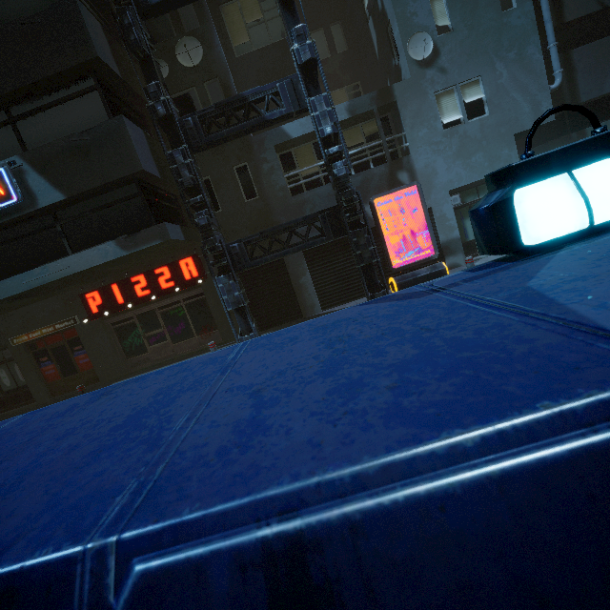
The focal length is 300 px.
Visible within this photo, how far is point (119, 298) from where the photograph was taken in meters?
11.9

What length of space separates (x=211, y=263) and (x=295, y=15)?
7.74m

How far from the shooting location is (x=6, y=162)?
8.42m

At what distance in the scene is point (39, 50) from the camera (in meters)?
8.09

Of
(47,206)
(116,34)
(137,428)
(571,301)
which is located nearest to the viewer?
(571,301)

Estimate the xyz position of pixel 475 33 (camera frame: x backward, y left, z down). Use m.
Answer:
(-10.53, -5.87, -9.36)

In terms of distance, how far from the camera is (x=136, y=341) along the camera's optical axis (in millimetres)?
12867

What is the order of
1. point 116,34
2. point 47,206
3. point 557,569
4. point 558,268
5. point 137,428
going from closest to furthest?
point 557,569
point 137,428
point 558,268
point 47,206
point 116,34

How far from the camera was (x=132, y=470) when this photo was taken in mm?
693

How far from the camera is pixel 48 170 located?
8562mm

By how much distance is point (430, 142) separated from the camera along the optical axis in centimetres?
1111

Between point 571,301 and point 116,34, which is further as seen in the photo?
point 116,34

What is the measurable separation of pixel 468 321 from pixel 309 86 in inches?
424

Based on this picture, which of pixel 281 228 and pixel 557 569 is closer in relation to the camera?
pixel 557 569

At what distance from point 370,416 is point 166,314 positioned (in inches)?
528

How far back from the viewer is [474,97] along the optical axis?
10875 millimetres

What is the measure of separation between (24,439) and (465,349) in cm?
166

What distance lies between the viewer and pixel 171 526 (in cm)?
49

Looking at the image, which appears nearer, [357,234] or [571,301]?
[571,301]

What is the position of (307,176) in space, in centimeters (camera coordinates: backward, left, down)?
(-1230, -10, -517)

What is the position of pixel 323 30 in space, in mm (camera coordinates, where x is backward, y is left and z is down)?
(-14617, -891, -13133)

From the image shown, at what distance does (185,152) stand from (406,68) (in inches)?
328

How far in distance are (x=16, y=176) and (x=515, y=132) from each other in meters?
16.1
